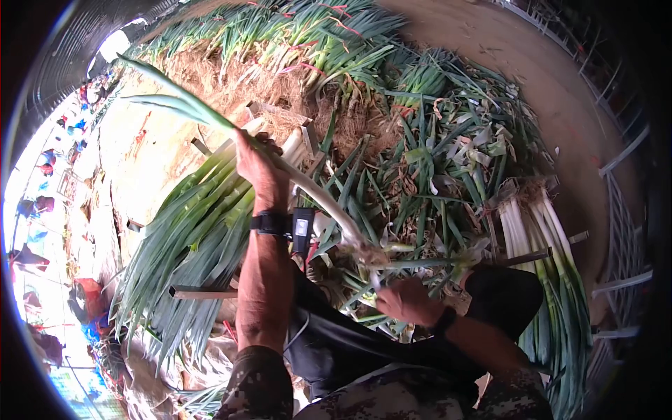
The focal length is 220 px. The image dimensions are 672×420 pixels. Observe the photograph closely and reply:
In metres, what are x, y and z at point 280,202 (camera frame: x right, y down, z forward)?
(-0.084, -0.010, 0.335)

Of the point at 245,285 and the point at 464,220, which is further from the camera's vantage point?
the point at 464,220

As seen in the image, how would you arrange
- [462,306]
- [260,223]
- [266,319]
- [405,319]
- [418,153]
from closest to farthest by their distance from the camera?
[266,319]
[260,223]
[405,319]
[462,306]
[418,153]

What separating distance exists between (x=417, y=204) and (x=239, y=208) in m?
0.633

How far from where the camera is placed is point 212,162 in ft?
2.100

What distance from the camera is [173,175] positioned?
1099 millimetres

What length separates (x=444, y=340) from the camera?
30.1cm

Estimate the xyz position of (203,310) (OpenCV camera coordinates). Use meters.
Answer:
(-0.406, 0.318, 0.528)

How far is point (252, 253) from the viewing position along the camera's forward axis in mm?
306

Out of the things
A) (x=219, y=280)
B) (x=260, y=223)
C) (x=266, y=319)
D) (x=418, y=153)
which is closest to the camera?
(x=266, y=319)

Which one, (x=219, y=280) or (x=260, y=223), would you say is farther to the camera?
(x=219, y=280)

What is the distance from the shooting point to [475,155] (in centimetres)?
72.0

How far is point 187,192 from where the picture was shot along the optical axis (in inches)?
22.59

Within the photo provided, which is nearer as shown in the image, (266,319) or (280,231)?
(266,319)

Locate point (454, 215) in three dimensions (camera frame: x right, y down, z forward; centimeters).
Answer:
(48.6, 2.5, 76.4)

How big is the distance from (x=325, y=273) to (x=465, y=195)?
662 mm

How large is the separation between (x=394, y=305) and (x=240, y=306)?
26.7cm

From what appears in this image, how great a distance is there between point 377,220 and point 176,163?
1295mm

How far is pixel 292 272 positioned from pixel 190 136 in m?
1.362

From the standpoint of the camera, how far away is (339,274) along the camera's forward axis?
31.44 inches

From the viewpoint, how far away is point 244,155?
0.331 m

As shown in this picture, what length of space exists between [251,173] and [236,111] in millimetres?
1186

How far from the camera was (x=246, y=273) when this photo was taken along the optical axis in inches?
11.78
